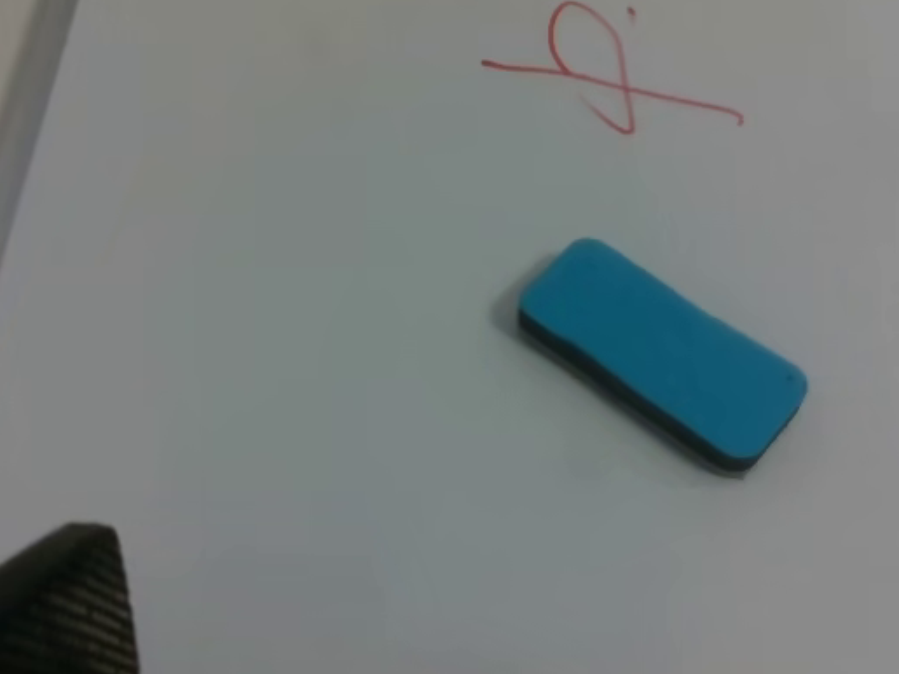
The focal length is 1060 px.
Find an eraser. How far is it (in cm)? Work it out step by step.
Position in the image: (690, 372)
Edges: (541, 274), (780, 432)
Size in pixels = sqrt((780 - 541)^2 + (432 - 274)^2) = 287 px
Physical size ≈ 10.7 cm
Depth = focal length * physical size / size in pixels = 1060 * 10.7 / 287 = 39.5 cm
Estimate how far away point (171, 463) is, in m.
0.39
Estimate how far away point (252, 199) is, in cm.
44.2
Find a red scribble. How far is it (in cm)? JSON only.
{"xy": [561, 70], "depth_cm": 47.6}
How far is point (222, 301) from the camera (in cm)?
42.2
